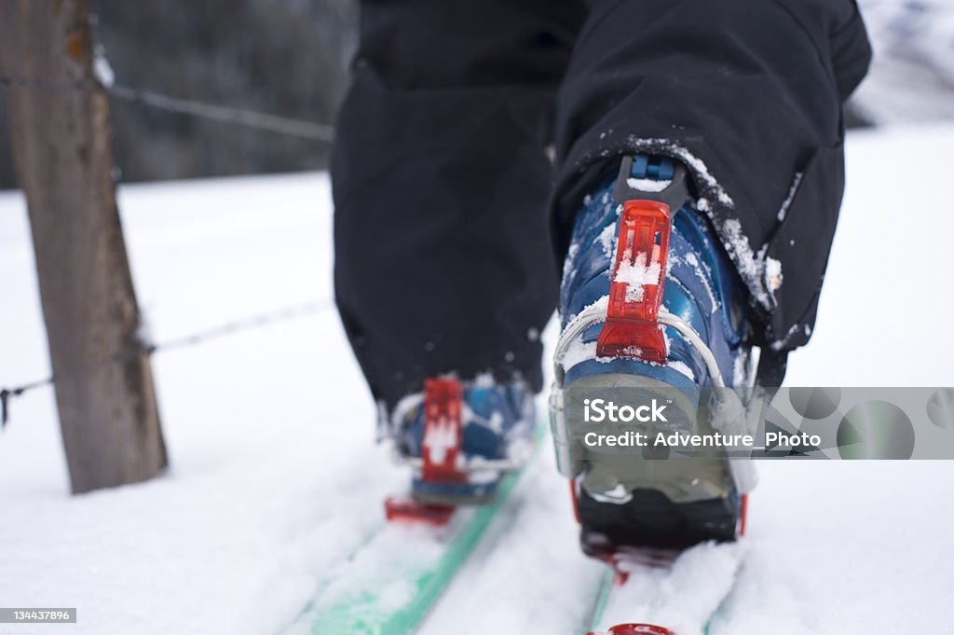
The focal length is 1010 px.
<question>Whats the length of the red buckle on rear boot at (x=638, y=284)</question>
<answer>88 millimeters.</answer>
<question>The red buckle on rear boot at (x=638, y=284) width?</question>
<answer>28 millimeters.</answer>
<question>What width must the gripper clear to close on the second blue ski boot at (x=650, y=358)?</question>
<answer>116 millimeters.</answer>
<question>How far apart, point to point, are the second blue ski boot at (x=650, y=358) and the red buckle on rear boot at (x=638, y=284)?</question>
<answer>42 millimeters.</answer>
